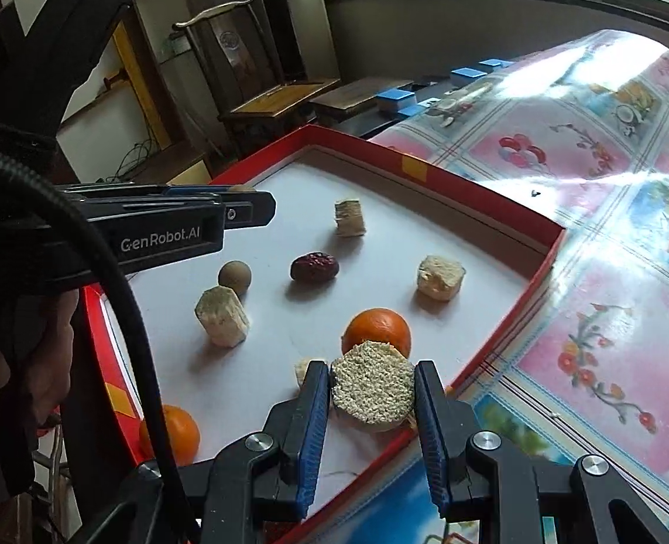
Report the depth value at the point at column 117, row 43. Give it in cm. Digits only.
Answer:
131.6
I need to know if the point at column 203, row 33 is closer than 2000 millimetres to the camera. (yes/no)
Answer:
Yes
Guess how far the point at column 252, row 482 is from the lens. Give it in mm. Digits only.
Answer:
67
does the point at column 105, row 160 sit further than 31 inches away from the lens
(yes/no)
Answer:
Yes
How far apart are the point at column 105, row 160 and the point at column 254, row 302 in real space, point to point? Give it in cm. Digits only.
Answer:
201.6
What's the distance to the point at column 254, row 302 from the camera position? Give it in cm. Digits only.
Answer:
23.3
